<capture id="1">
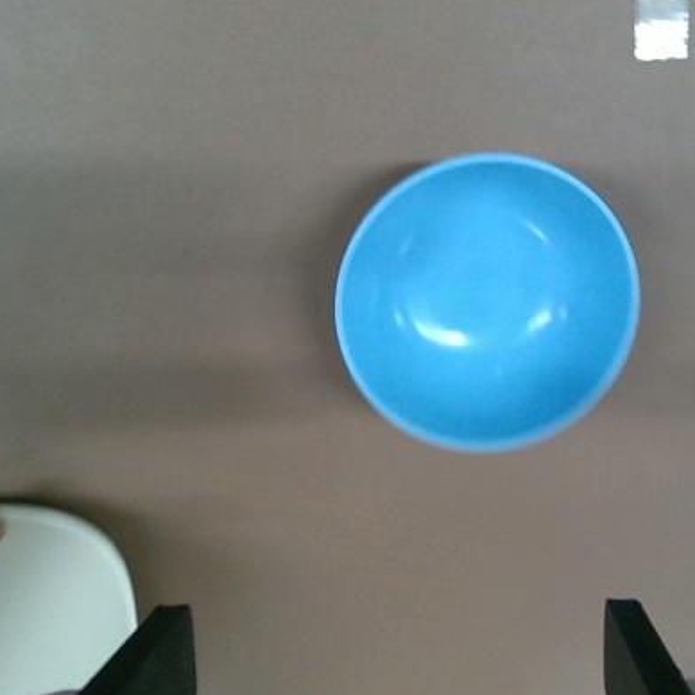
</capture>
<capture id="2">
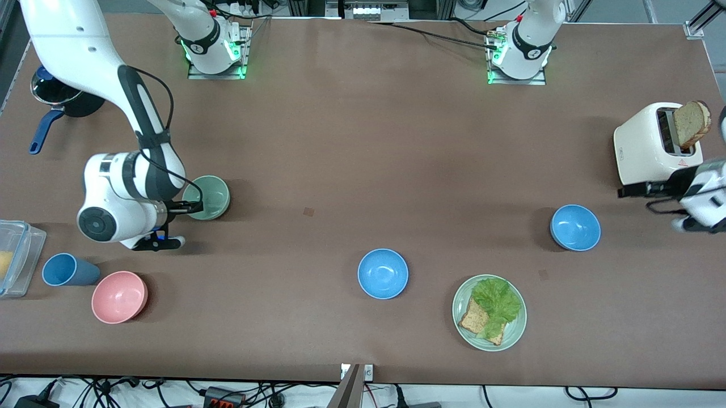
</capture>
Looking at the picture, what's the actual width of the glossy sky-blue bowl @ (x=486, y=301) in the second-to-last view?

13.6 cm

